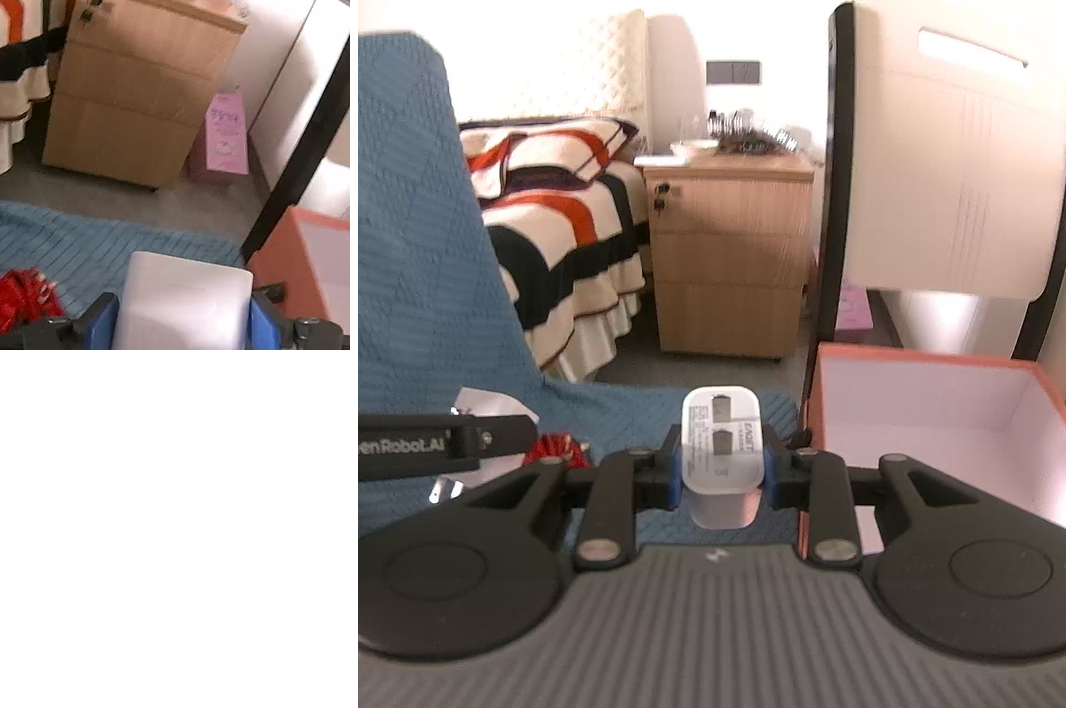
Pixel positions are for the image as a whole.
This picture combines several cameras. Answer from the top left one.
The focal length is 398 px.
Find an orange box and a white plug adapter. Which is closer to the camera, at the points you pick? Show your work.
Orange box: pixel (290, 258), depth: about 49.1 cm
White plug adapter: pixel (181, 326), depth: about 12.7 cm
Depths: 12.7 < 49.1
Closer to the camera: white plug adapter
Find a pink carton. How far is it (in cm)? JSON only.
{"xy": [226, 135], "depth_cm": 146.8}
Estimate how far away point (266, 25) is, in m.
1.394
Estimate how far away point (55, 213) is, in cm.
54.5
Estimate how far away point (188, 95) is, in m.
1.100
